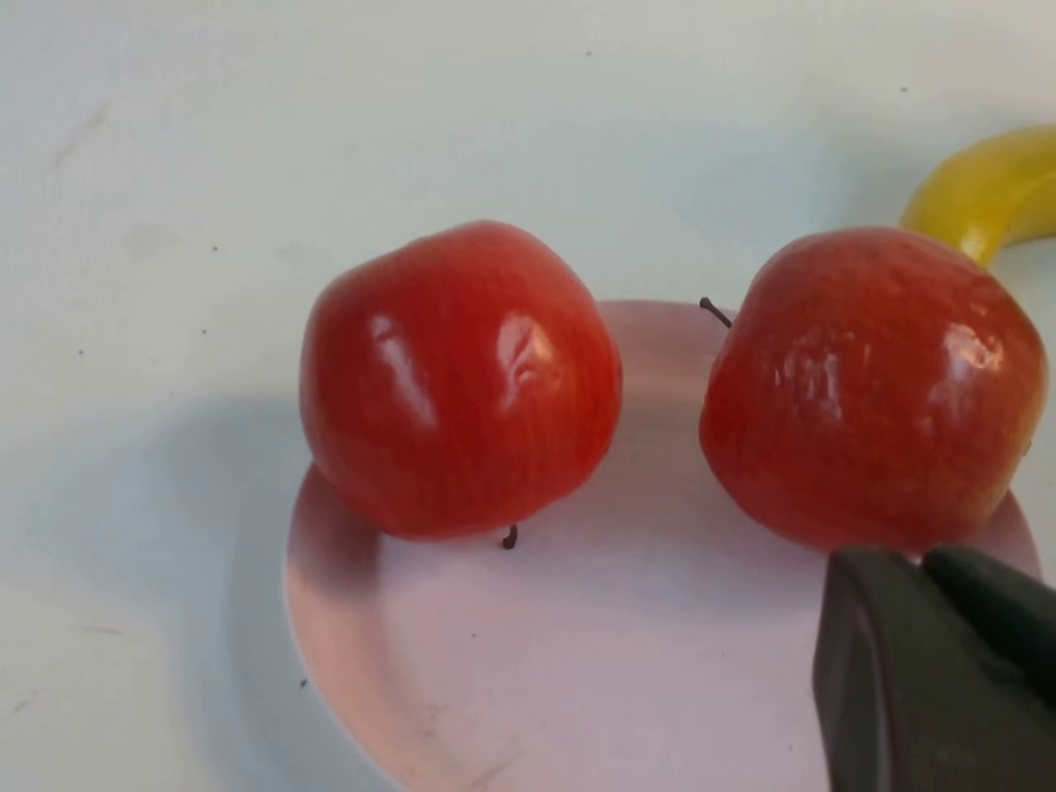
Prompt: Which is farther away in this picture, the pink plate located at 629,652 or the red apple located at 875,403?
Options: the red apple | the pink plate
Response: the pink plate

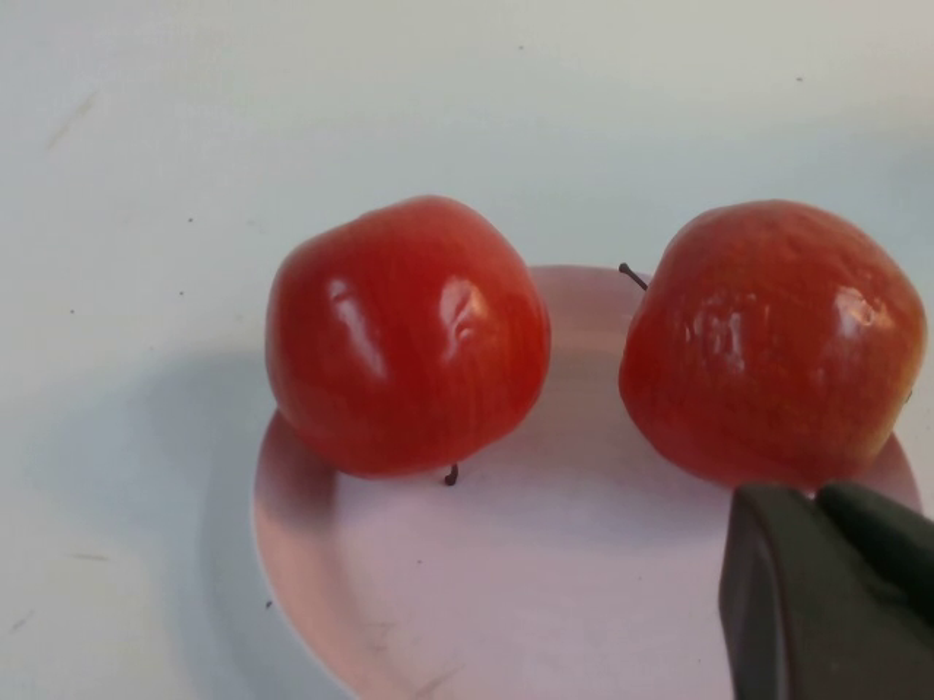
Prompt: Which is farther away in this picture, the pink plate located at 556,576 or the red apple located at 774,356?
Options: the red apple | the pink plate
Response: the pink plate

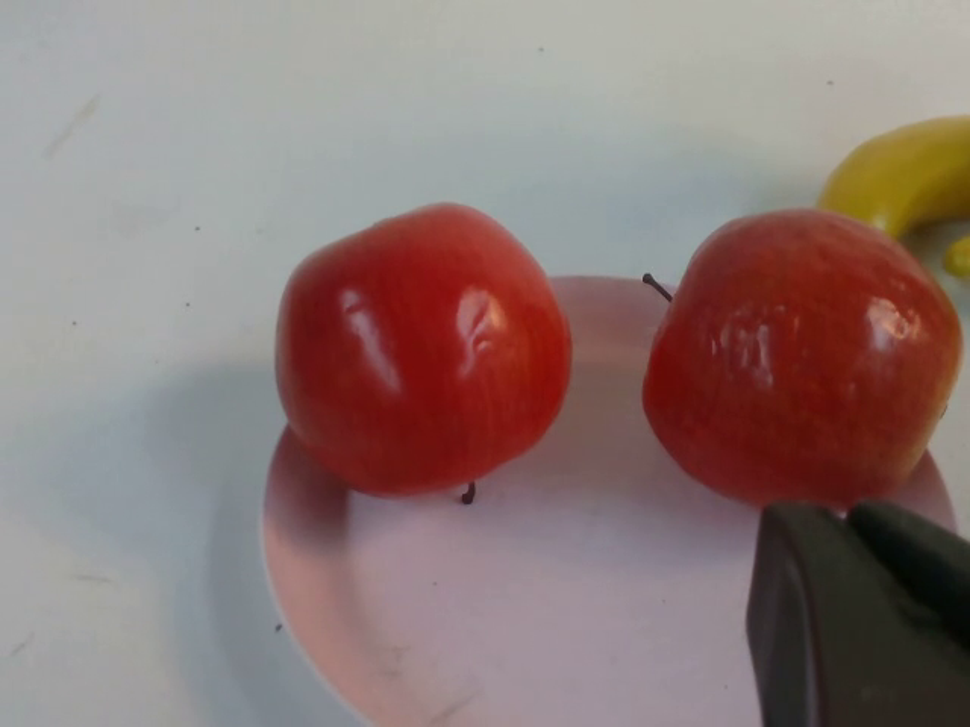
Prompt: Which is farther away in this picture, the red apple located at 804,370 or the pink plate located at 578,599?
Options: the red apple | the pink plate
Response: the pink plate

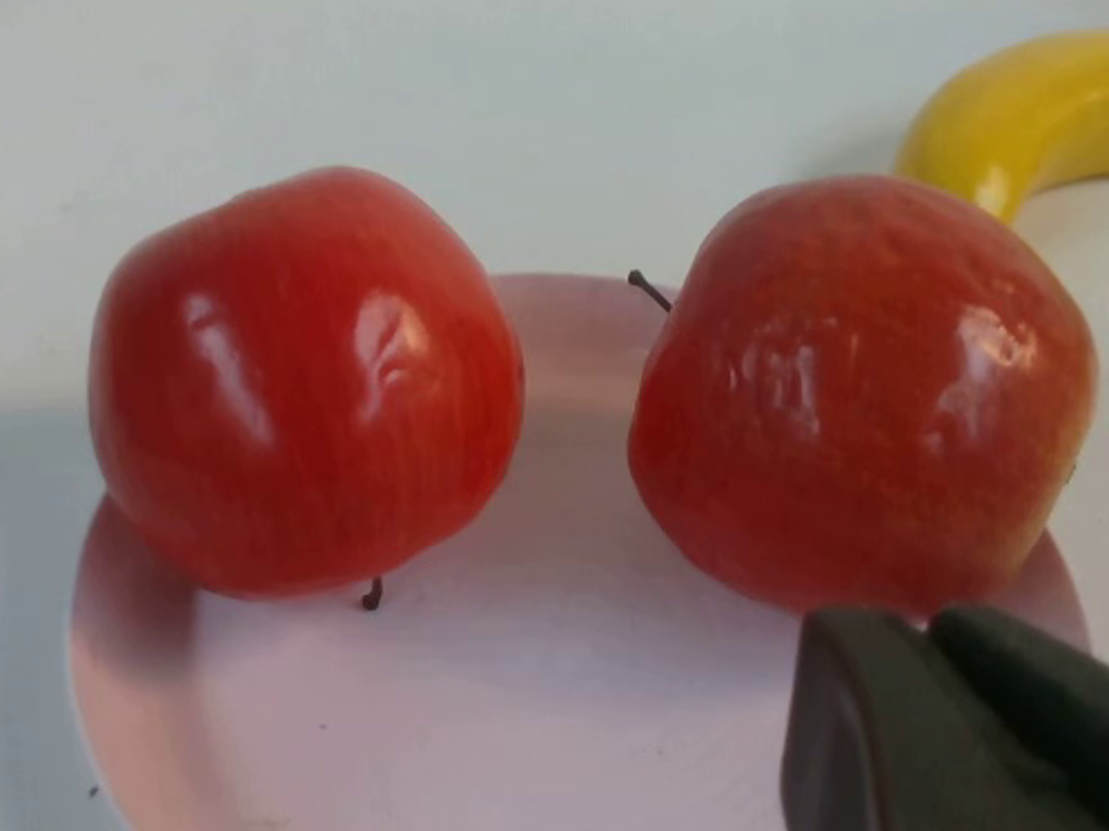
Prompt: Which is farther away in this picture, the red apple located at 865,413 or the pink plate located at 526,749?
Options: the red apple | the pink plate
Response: the pink plate

